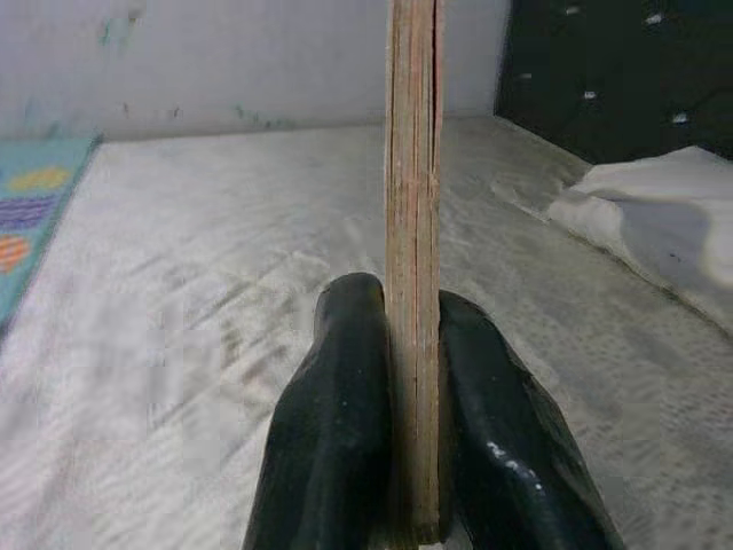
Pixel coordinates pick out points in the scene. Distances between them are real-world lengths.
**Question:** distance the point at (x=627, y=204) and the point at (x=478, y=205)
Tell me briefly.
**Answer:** Estimated: 11.8 inches.

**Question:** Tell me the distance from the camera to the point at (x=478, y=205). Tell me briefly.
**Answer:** About 39.8 inches.

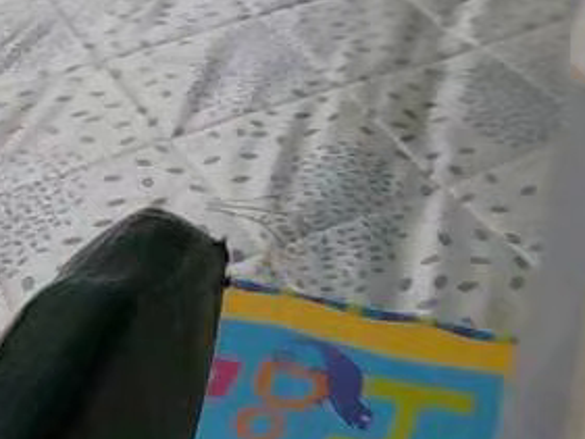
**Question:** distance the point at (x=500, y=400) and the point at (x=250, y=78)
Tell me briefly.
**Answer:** Estimated: 10.2 inches.

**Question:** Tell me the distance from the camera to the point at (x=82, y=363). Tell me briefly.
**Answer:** About 2.8 inches.

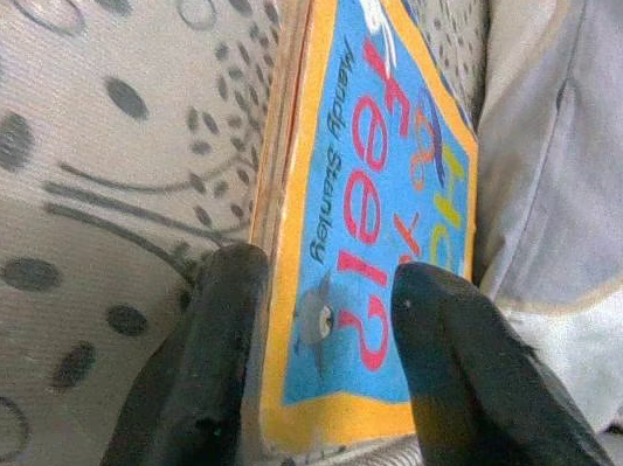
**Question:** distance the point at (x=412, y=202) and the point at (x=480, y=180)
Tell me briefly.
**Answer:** Estimated: 4.5 inches.

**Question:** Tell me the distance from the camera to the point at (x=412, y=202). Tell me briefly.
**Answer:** About 7.4 inches.

